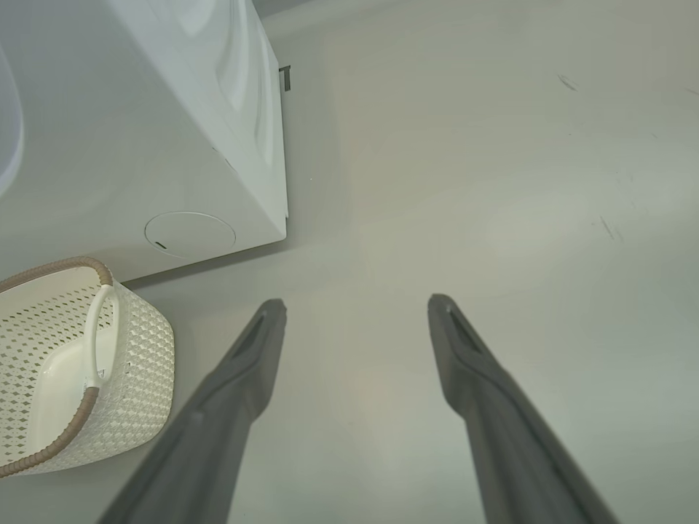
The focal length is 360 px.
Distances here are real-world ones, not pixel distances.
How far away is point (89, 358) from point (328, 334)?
9.60 inches

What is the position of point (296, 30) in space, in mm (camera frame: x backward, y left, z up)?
(-769, 114, 495)

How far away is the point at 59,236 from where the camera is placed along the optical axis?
415 mm

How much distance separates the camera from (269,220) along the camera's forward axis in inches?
17.54

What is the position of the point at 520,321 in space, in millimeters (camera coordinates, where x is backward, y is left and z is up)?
(-402, -192, -67)

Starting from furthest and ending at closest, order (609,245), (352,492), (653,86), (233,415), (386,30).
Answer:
(386,30)
(653,86)
(609,245)
(352,492)
(233,415)

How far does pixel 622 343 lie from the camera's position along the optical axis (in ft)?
1.210

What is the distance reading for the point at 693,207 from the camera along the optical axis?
1.346ft

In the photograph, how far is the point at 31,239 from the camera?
1.346 ft

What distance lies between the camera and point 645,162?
450 millimetres

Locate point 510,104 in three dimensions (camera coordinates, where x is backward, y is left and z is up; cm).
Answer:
(-54.5, -24.7, 24.1)

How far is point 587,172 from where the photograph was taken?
18.28 inches

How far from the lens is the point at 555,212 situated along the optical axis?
451 millimetres

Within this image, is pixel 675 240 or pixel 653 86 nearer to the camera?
pixel 675 240

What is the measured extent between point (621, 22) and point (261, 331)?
78.8cm

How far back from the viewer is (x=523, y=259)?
434mm

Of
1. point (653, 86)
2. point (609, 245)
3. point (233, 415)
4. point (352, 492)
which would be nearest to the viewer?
point (233, 415)

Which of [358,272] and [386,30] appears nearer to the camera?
[358,272]

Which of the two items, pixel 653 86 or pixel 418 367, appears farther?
pixel 653 86

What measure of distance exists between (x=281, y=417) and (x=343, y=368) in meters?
0.090

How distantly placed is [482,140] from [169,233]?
0.446 meters

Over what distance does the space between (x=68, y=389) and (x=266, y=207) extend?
0.386 metres

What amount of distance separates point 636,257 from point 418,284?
0.824 feet
